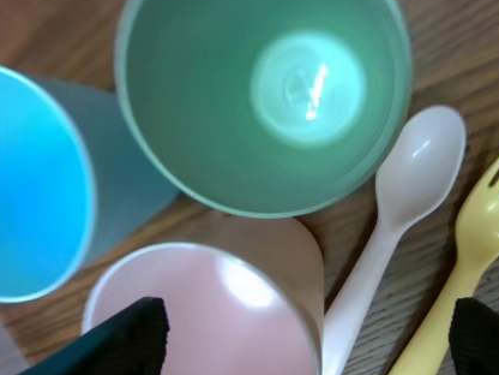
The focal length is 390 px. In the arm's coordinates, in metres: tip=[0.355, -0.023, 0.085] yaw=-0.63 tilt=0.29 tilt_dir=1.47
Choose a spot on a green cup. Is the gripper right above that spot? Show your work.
Green cup: at (264, 60)
Spot straight below the gripper: (333, 215)
Error right in the picture ≈ -0.032 m
Error up in the picture ≈ 0.072 m
Picture right, in the arm's axes = (cos(yaw), sin(yaw)) = (cos(-0.63), sin(-0.63)) = (0.808, -0.589)
Picture up, in the arm's axes = (-sin(yaw), cos(yaw)) = (0.589, 0.808)
Move = error right × picture right + error up × picture up = -0.032 × (0.808, -0.589) + 0.072 × (0.589, 0.808) = (0.017, 0.077) m
Goal = tip + move = (0.355, -0.023) + (0.017, 0.077) = (0.372, 0.054) m
Distance to move = √(0.017² + 0.077²) = 0.079 m
Lined up (within 0.02 m)? 0.079 ≥ 0.02, so no
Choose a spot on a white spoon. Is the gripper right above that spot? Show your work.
White spoon: at (419, 168)
Spot straight below the gripper: (333, 215)
Error right in the picture ≈ 0.038 m
Error up in the picture ≈ 0.025 m
Picture right, in the arm's axes = (cos(yaw), sin(yaw)) = (cos(-0.63), sin(-0.63)) = (0.808, -0.589)
Picture up, in the arm's axes = (-sin(yaw), cos(yaw)) = (0.589, 0.808)
Move = error right × picture right + error up × picture up = 0.038 × (0.808, -0.589) + 0.025 × (0.589, 0.808) = (0.045, -0.002) m
Goal = tip + move = (0.355, -0.023) + (0.045, -0.002) = (0.400, -0.025) m
Distance to move = √(0.045² + (-0.002)²) = 0.045 m
Lined up (within 0.02 m)? 0.045 ≥ 0.02, so no
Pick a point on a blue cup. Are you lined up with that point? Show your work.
Blue cup: at (6, 184)
Spot straight below the gripper: (333, 215)
Error right in the picture ≈ -0.126 m
Error up in the picture ≈ 0.021 m
Picture right, in the arm's axes = (cos(yaw), sin(yaw)) = (cos(-0.63), sin(-0.63)) = (0.808, -0.589)
Picture up, in the arm's axes = (-sin(yaw), cos(yaw)) = (0.589, 0.808)
Move = error right × picture right + error up × picture up = -0.126 × (0.808, -0.589) + 0.021 × (0.589, 0.808) = (-0.089, 0.091) m
Goal = tip + move = (0.355, -0.023) + (-0.089, 0.091) = (0.266, 0.068) m
Distance to move = √((-0.089)² + 0.091²) = 0.127 m
Lined up (within 0.02 m)? 0.127 ≥ 0.02, so no
